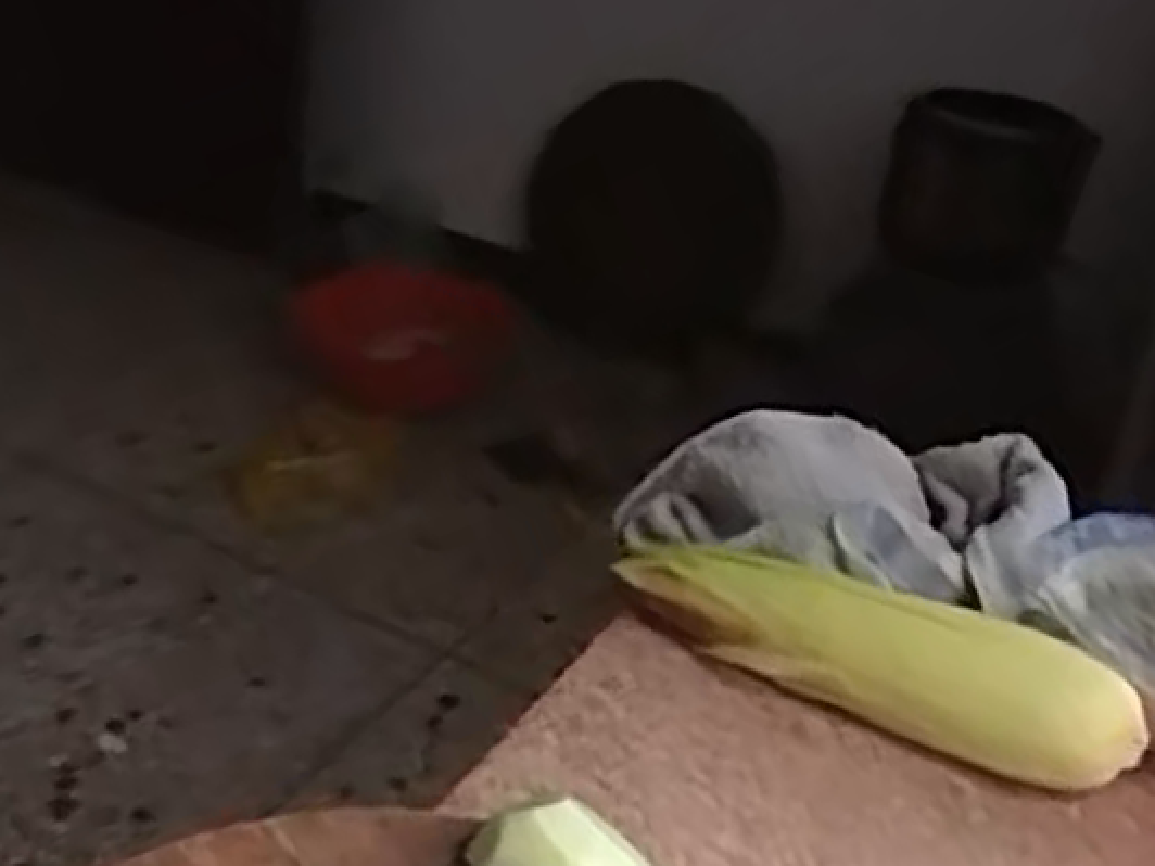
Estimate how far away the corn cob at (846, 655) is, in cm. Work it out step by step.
Edge pixels: (612, 567), (1148, 747)
Real size ≈ 27.3 cm
Size in pixels = sqrt((1148 - 612)^2 + (747 - 567)^2) = 565 px
Focal length ≈ 1450 px
Distance = focal length * real size / size in pixels = 1450 * 27.3 / 565 = 70.1 cm
